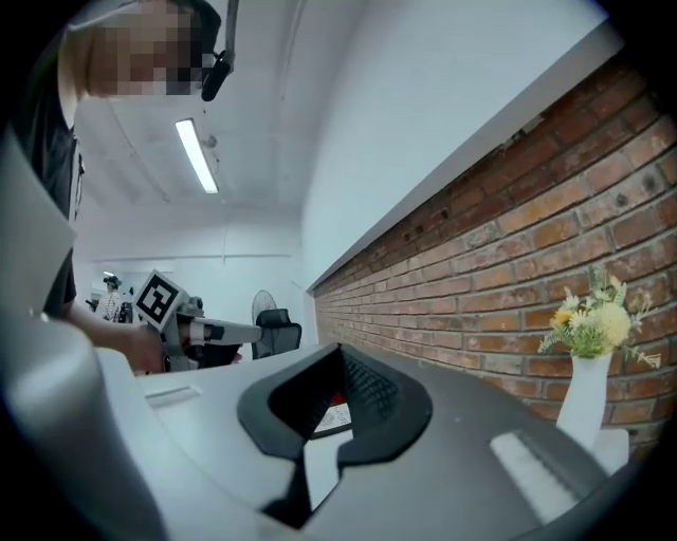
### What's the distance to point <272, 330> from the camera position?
About 136.3 cm.

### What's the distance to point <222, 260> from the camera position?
About 247.0 cm.

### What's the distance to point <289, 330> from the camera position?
About 137.1 cm.

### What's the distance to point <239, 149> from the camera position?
About 163.4 cm.

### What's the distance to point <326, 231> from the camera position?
About 131.1 cm.

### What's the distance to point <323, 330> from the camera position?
About 216.9 cm.

